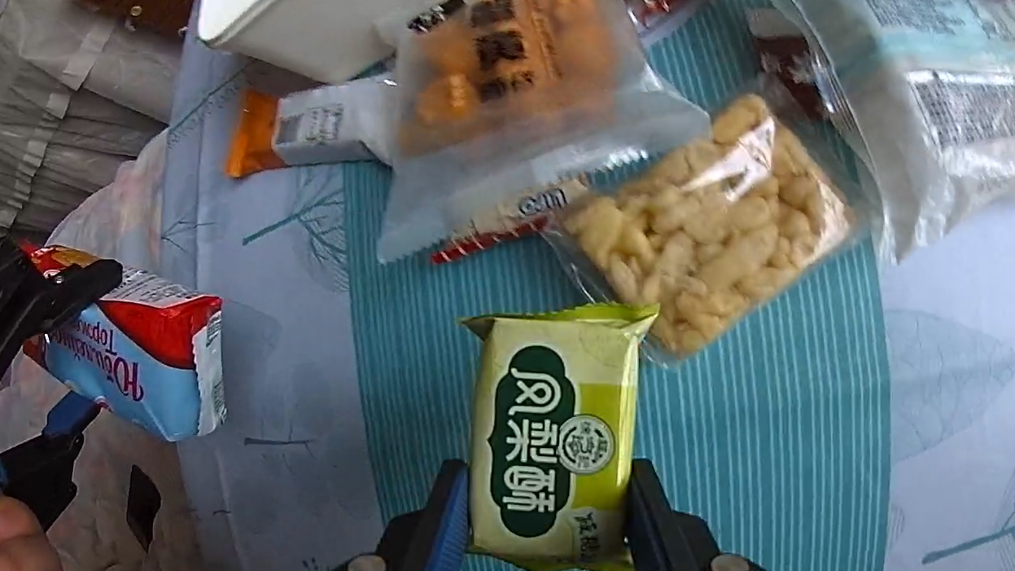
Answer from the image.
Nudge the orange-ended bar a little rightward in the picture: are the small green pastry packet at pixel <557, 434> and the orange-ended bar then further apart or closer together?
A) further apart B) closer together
B
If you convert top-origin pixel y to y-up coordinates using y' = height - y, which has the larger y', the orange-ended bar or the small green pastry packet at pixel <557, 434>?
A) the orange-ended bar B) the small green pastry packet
A
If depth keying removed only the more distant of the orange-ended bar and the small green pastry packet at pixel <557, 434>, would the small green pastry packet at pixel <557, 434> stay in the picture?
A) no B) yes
B
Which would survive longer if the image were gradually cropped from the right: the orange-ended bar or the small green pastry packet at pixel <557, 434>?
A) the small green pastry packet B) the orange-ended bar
B
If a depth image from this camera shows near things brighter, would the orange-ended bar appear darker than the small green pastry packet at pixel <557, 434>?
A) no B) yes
B
